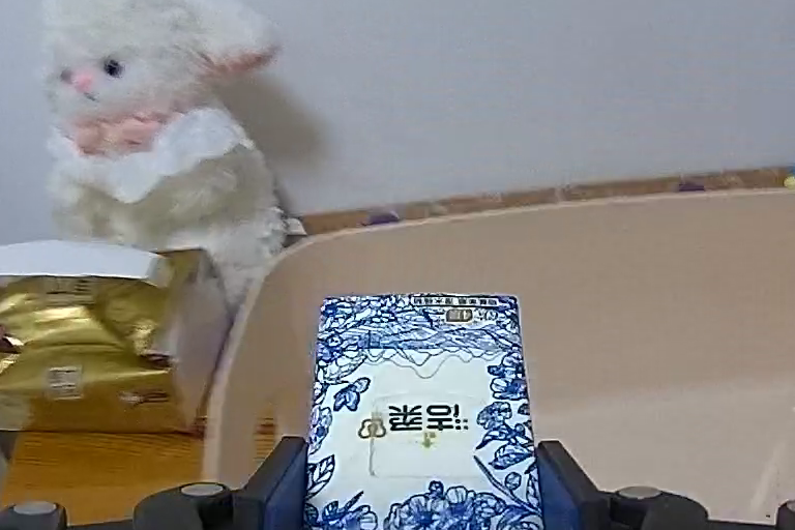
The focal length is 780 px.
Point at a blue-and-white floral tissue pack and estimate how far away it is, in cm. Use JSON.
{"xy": [419, 435], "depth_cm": 15.0}
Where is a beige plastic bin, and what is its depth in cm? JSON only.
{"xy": [718, 350], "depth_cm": 38.4}
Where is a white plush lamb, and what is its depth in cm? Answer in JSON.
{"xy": [154, 164], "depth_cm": 43.6}
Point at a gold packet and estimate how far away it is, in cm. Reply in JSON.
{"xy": [120, 350], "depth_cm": 39.7}
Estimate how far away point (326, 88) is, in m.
0.572
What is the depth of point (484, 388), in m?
0.157
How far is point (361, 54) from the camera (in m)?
0.562
